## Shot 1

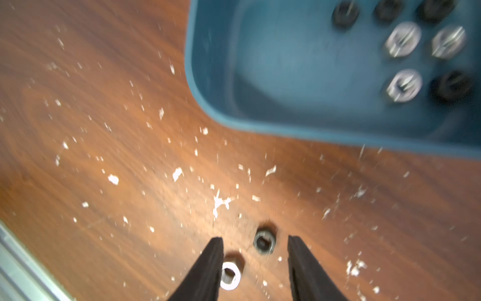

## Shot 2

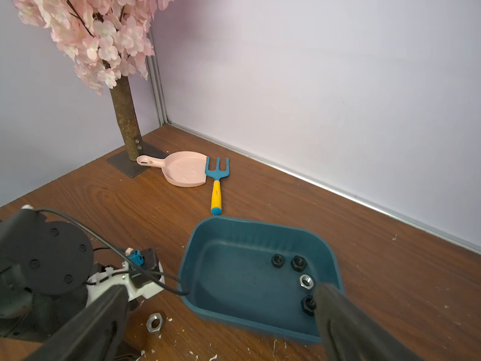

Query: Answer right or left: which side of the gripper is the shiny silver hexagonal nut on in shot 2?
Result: Left
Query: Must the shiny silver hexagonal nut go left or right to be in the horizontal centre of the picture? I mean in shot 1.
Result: Left
